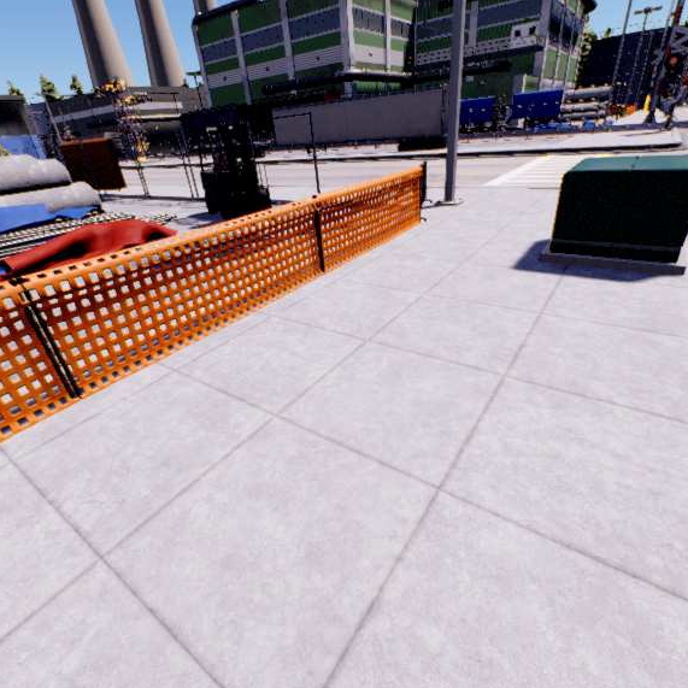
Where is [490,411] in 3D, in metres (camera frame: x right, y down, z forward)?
(1.01, 0.46, 2.64)

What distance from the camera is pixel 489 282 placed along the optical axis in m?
4.66

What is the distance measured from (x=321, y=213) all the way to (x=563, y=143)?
71.9 ft

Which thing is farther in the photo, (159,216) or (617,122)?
(617,122)

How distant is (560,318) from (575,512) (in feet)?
7.51

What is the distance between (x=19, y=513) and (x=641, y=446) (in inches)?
143

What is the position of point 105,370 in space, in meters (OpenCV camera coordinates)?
(-2.06, 0.23, 3.32)

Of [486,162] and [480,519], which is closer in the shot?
[480,519]

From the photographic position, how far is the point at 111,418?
115 inches

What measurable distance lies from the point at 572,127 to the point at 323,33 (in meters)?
27.9

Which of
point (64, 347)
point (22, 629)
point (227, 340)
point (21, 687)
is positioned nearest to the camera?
point (21, 687)

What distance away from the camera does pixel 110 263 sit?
311 cm

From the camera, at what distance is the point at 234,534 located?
1.98 meters

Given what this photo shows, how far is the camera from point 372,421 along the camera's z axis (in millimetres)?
2654

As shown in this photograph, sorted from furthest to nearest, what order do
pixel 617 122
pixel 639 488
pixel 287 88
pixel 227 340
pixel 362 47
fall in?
pixel 287 88
pixel 362 47
pixel 617 122
pixel 227 340
pixel 639 488

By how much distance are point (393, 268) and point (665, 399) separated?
11.4 ft

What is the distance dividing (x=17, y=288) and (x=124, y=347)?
2.98 feet

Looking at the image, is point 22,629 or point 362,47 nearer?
point 22,629

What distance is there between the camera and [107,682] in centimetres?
147

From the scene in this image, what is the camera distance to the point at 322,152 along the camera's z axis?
37.8m

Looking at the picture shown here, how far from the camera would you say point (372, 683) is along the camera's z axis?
1403 mm

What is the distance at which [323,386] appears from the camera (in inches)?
121

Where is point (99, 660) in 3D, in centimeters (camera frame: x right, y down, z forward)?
(-98, 127, 154)
